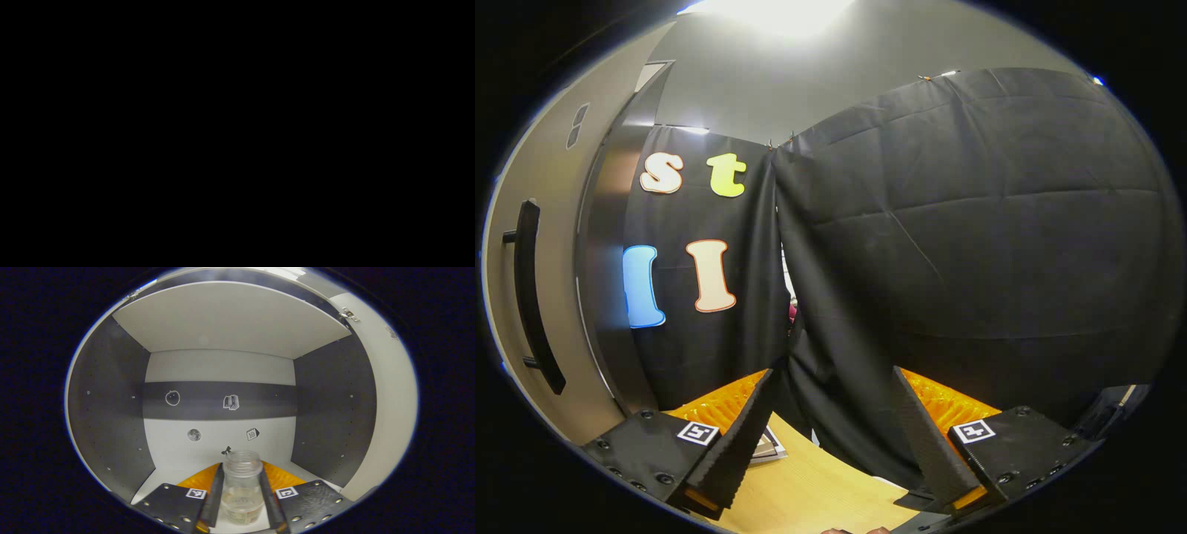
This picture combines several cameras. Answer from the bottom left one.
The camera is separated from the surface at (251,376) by 35.2 cm.
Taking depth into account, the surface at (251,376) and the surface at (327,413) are 25.4 cm apart.
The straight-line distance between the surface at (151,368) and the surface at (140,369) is 4.3 cm.
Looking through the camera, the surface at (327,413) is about 25.1 cm away.
